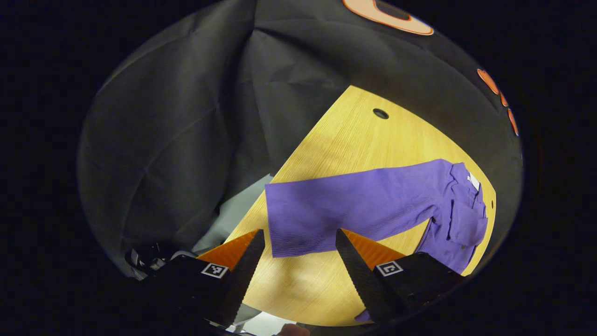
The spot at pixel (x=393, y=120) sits 355 mm from the camera.
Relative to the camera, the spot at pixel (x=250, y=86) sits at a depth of 525 mm.
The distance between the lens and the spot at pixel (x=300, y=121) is 682 mm.
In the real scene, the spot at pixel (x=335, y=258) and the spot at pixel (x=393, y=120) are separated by 428 mm, point to point.
